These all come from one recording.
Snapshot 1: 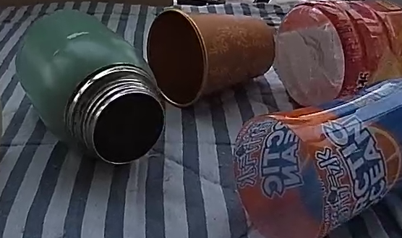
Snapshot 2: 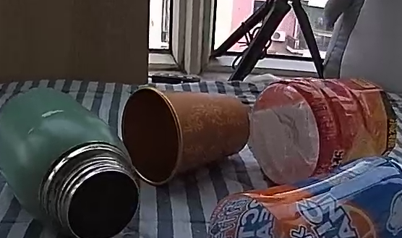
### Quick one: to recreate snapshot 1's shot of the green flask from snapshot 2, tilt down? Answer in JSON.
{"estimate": "yes"}

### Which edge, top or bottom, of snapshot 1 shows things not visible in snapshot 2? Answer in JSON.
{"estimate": "bottom"}

